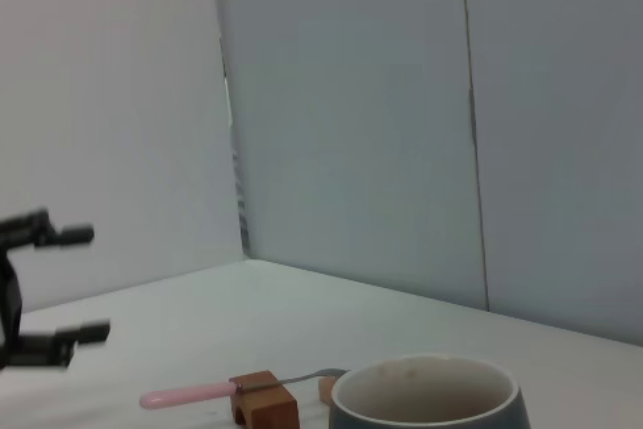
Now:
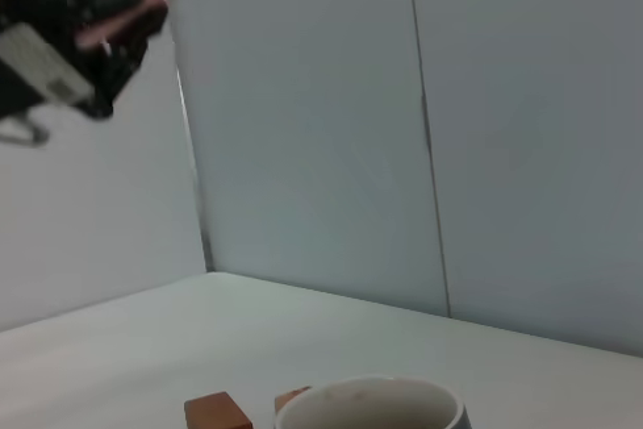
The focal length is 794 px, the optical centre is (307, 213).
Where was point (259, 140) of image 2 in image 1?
[302, 130]
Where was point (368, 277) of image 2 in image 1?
[407, 268]
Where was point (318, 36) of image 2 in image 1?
[367, 28]
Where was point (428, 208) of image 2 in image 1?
[470, 202]
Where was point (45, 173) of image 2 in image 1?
[91, 155]
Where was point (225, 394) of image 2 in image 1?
[269, 372]
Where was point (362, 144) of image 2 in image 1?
[406, 136]
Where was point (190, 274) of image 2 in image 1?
[227, 261]
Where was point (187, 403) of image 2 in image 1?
[231, 379]
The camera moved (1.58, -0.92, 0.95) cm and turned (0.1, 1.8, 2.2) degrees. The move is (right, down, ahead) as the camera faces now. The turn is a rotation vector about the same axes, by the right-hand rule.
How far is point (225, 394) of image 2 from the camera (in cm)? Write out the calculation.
Same point in image 1: (269, 372)
Lens distortion: small
Corrected for the turn = (269, 372) rotated by (-0.1, -1.8, -2.2) degrees = (250, 376)
Disparity in x = 250 - 225 = 25 px
Pixels from centre = 250 - 307 = -57 px
Depth = (focal length * move right - pixels from centre * move ahead) / disparity = (794 * 1.58 - (-57) * 0.95) / 25 = (1254.52 - (-54.15)) / 25 = 1308.67 / 25 = 52.3 cm
